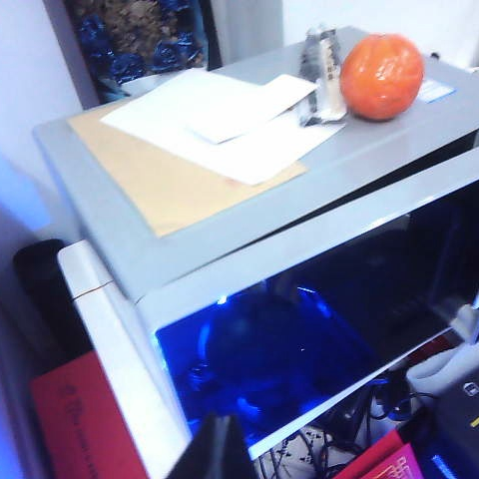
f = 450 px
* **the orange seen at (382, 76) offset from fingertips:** 11 cm right, 1 cm up, 36 cm forward
